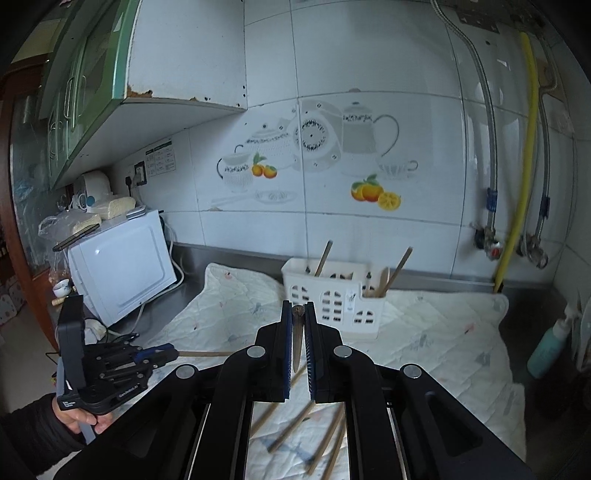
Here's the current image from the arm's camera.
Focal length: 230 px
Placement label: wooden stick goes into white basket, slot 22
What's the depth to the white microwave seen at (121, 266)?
approx. 0.486 m
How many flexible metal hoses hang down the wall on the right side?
There are two flexible metal hoses.
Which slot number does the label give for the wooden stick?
The label gives slot 22.
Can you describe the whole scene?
This is a kitchen counter covered with a pale quilted cloth, with several wooden sticks and a white perforated basket on it. A black gripper in front holds a stick upright, and a hand at the left operates another black gripper. Behind them is a tiled wall decorated with pictures of fruit and teaware, with a cabinet at the upper left.
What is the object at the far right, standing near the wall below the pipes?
It is a teal bottle with a white top.
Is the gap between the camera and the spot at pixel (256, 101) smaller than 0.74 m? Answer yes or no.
yes
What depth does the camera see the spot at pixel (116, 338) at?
approx. 0.420 m
